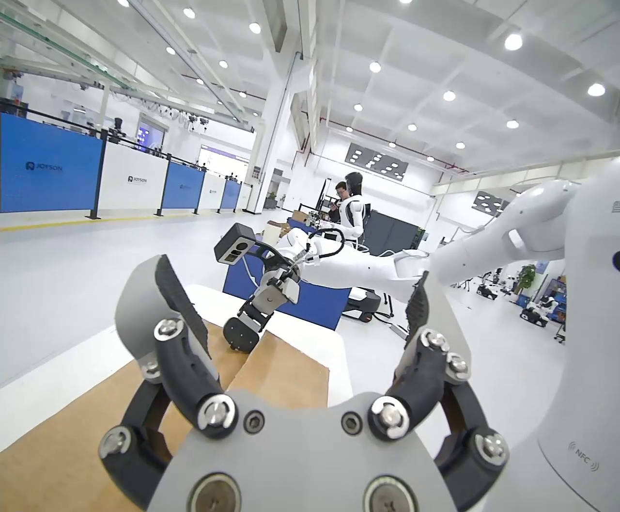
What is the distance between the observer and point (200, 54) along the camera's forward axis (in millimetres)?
4898

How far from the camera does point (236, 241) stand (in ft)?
1.132

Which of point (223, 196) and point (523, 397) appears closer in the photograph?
point (523, 397)

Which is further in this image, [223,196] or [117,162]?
[223,196]

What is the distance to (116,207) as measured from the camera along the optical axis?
3365mm

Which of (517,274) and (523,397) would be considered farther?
(517,274)

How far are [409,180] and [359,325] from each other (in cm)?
659.2

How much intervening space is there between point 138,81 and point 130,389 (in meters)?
9.164

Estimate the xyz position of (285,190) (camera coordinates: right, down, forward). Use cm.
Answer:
(-56.3, -248.3, 809.7)

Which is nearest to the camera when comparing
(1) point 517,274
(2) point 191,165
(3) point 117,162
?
(3) point 117,162

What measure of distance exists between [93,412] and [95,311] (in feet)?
6.161

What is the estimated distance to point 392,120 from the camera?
6.963 meters

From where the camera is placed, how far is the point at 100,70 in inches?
222.74

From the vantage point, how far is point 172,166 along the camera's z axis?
420.4 cm

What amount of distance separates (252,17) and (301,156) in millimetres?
3696

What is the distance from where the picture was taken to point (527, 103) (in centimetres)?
461.1

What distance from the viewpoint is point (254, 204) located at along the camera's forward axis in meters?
6.946

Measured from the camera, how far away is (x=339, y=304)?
1180mm

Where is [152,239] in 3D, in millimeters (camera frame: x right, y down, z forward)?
(-2060, -310, 3166)

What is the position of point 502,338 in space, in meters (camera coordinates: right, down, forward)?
(3.534, 1.341, 3.890)

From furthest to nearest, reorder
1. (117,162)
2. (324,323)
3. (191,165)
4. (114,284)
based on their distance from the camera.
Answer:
(191,165) → (117,162) → (114,284) → (324,323)

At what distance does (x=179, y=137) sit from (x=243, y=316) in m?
8.262

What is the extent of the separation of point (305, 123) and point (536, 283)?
846.1cm
